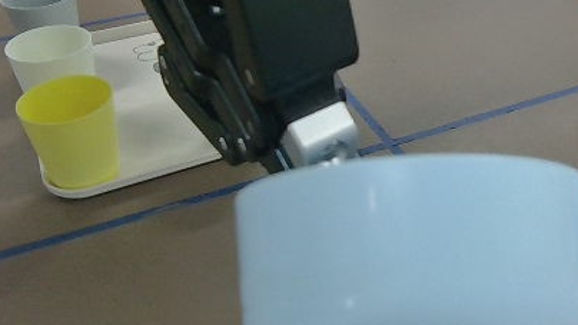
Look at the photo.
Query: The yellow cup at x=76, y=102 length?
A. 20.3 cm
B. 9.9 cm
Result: B.
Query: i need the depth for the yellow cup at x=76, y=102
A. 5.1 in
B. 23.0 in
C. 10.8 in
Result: B.
